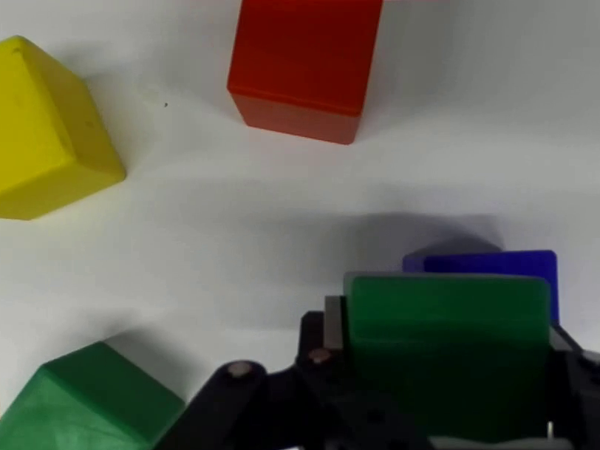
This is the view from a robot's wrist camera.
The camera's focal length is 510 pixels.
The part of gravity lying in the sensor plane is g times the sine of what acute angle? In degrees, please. 4°.
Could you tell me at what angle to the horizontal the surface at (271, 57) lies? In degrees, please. 1°.
